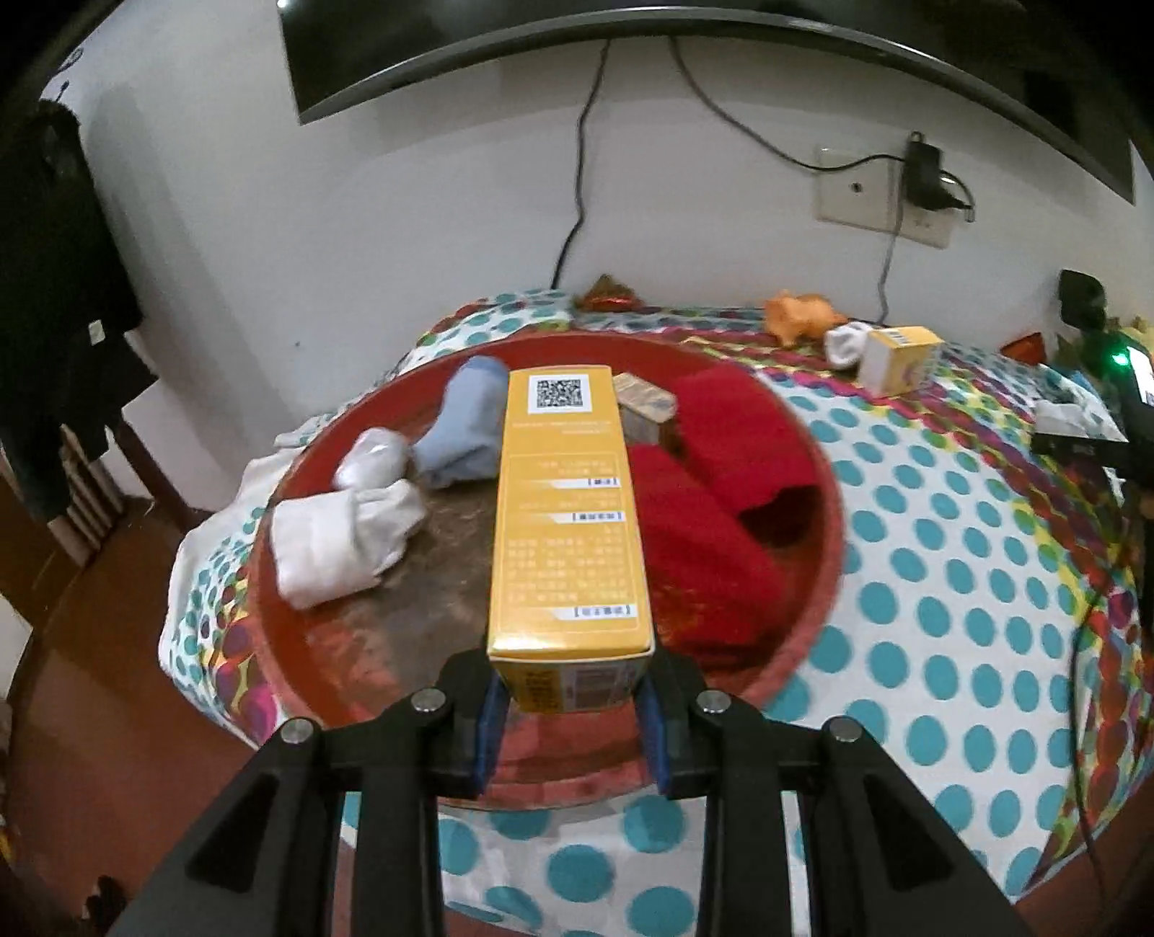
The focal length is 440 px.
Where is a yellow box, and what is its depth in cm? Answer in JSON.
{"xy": [570, 625], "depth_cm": 7.7}
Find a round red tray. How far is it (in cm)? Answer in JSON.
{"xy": [334, 662], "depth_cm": 19.5}
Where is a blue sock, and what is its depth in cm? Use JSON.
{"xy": [459, 447], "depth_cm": 24.7}
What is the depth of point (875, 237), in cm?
33.1
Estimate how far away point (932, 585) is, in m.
0.178
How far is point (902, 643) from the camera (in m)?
0.162
